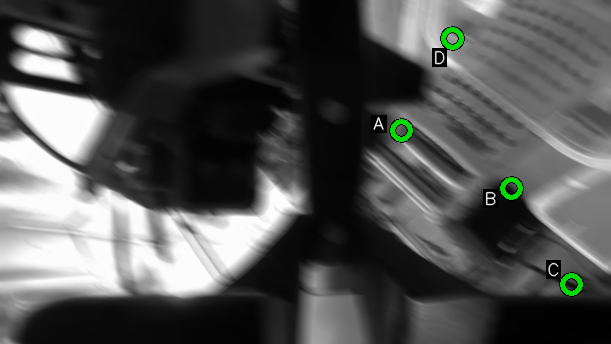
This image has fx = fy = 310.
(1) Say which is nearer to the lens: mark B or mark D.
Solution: Mark D
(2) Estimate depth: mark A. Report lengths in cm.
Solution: Approximately 35.3 cm
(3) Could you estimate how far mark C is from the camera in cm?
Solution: Approximately 272.3 cm
